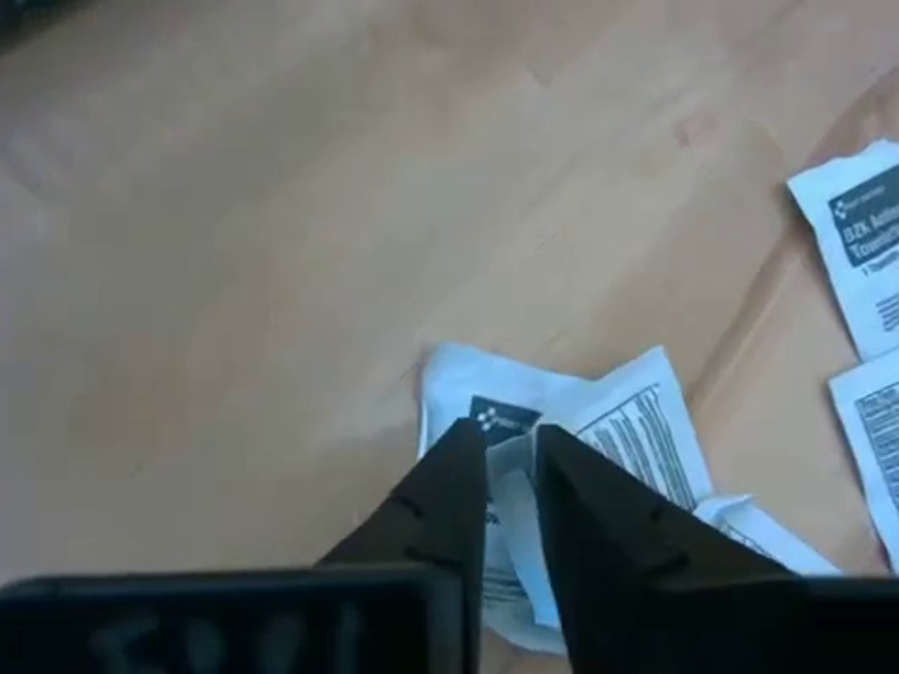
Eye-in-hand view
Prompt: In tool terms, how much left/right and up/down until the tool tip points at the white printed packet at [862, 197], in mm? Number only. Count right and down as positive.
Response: +103, -36

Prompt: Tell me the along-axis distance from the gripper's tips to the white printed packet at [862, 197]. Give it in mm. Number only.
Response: 78

